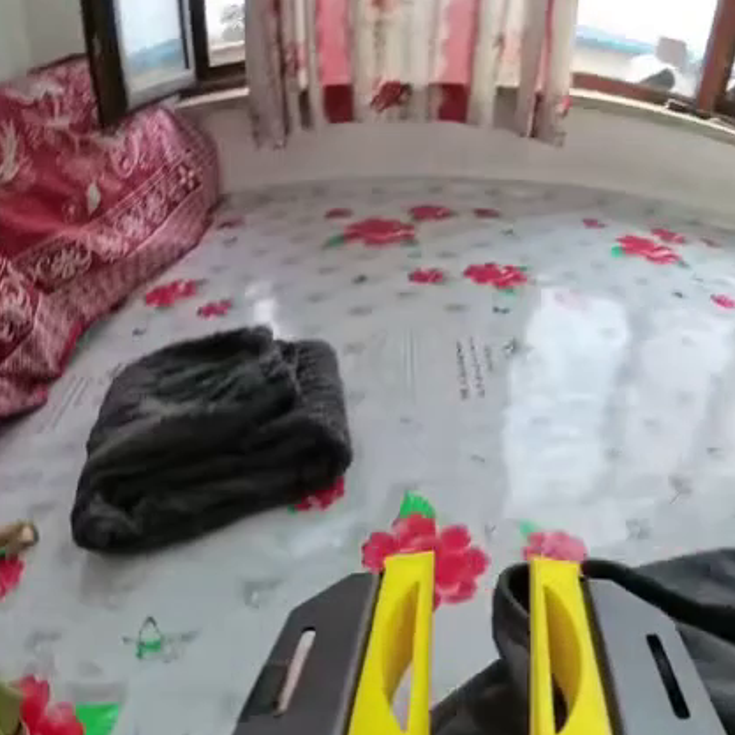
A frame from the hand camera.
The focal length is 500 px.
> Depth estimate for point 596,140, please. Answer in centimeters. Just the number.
165
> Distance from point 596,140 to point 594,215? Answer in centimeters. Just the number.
30
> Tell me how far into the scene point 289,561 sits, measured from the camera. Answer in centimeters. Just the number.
60
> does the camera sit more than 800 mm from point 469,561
no
